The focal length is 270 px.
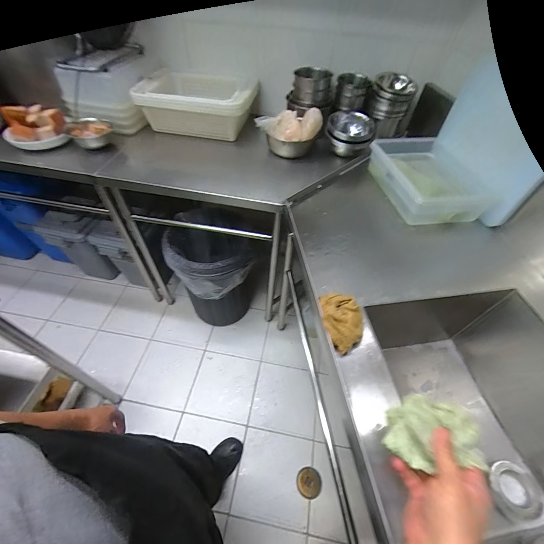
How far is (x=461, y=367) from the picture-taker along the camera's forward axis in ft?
2.73

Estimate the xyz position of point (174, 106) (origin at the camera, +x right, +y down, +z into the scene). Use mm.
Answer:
(-323, -551, 887)

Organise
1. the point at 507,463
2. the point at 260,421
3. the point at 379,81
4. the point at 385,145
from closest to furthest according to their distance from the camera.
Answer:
the point at 507,463 → the point at 385,145 → the point at 379,81 → the point at 260,421

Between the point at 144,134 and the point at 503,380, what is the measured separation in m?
1.50

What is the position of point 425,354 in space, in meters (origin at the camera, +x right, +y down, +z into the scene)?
(0.506, 0.271, 0.881)

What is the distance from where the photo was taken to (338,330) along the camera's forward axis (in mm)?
534

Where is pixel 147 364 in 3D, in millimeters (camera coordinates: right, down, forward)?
(-632, 466, 1353)

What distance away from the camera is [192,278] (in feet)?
3.53

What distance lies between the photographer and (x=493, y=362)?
851 mm

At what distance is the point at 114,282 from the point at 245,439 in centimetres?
115.5

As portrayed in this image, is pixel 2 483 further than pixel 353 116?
No

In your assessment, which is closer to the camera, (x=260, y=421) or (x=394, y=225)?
(x=394, y=225)

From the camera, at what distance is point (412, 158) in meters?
0.97

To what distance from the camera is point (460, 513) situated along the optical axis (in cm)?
26.3

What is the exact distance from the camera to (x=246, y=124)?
113.5cm

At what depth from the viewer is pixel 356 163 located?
1.01 meters

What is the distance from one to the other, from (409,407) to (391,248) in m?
0.48

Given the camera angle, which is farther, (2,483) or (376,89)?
(376,89)

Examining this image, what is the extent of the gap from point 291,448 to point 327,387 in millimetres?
303

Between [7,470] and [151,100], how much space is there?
100.5 centimetres

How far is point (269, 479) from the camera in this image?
109.6cm

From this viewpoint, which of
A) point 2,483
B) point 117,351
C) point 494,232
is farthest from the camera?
point 117,351

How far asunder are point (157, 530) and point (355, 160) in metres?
1.08
